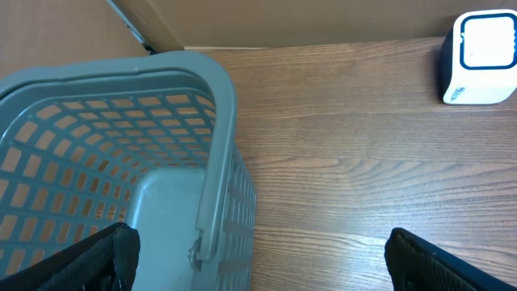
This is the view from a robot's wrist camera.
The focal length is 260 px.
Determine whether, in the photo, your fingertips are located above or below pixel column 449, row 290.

above

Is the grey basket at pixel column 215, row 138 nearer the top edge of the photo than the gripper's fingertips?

yes

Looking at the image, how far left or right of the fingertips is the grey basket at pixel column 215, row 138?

left by 3.2 cm

